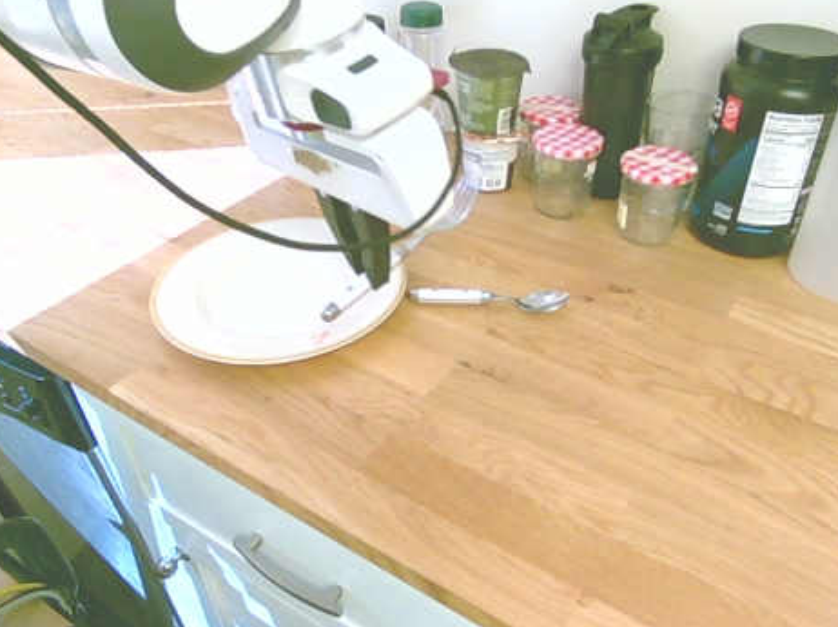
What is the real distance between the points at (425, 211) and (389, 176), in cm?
3.5
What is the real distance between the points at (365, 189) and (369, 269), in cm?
9.7
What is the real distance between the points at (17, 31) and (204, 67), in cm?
12.1
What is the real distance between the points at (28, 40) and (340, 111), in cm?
16.8
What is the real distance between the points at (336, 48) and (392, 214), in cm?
11.3
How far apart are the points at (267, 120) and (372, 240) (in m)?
0.12
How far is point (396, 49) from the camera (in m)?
0.45
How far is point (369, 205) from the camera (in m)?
0.51
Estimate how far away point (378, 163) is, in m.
0.47
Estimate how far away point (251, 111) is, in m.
0.54
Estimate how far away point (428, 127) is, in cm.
44.8
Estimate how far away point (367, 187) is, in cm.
49.3
